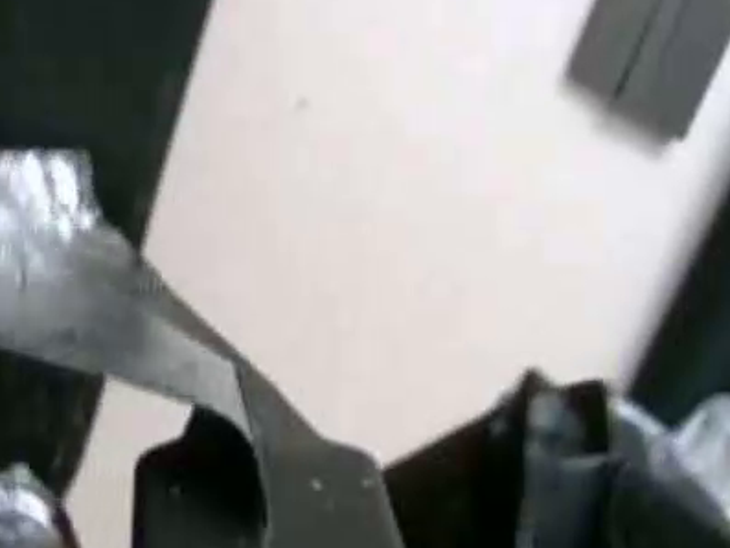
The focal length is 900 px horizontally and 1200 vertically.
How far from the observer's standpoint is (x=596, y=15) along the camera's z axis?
62.5cm

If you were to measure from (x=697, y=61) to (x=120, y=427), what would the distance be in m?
0.47

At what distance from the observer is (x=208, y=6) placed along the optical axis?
36.6cm

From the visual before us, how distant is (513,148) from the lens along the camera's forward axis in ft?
2.04

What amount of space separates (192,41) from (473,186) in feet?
0.92

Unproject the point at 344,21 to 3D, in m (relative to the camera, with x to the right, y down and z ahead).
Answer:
(-0.013, -0.095, 0.479)

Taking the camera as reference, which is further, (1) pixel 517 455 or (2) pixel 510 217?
(2) pixel 510 217

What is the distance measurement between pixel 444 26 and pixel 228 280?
6.25 inches

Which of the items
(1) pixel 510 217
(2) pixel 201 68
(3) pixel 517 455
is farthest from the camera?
(1) pixel 510 217

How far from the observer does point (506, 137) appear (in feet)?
2.01

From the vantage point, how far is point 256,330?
20.50 inches

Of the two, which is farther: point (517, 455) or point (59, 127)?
point (59, 127)

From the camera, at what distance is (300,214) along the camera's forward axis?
1.677 ft

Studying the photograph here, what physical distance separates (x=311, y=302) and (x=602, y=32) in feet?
0.77

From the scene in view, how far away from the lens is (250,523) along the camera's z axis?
0.408 feet

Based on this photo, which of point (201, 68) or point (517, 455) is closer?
point (517, 455)

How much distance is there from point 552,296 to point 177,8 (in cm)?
44.3

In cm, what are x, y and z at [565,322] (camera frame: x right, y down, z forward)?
(15.3, 3.1, 76.2)

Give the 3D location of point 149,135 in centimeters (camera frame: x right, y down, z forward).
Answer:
(-8.8, -4.3, 36.8)

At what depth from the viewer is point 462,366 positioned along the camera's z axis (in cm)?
68.7

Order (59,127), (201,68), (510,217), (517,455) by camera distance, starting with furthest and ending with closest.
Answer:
(510,217) > (201,68) > (59,127) > (517,455)

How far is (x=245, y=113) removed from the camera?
1.493 ft

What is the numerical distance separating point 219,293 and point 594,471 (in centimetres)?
30.0
